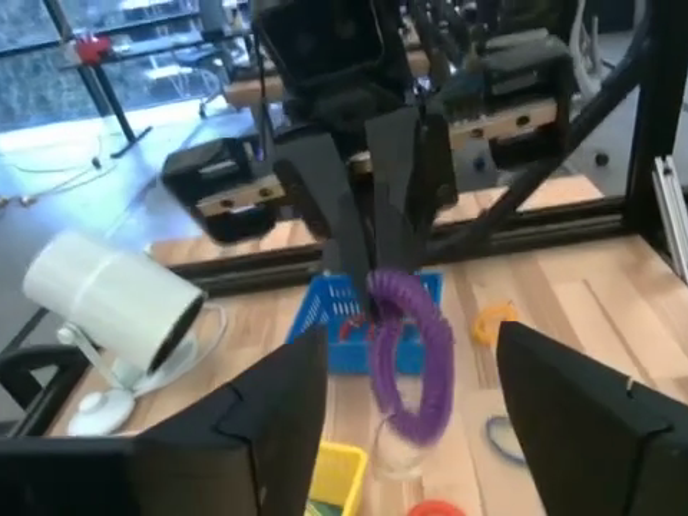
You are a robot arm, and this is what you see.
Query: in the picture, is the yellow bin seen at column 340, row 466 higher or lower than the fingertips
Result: lower
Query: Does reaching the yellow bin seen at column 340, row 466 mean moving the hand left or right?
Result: left
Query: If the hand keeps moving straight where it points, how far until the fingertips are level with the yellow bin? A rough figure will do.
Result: roughly 19 cm
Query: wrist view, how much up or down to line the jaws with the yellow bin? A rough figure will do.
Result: 22 cm down
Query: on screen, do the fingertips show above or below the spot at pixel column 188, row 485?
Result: above
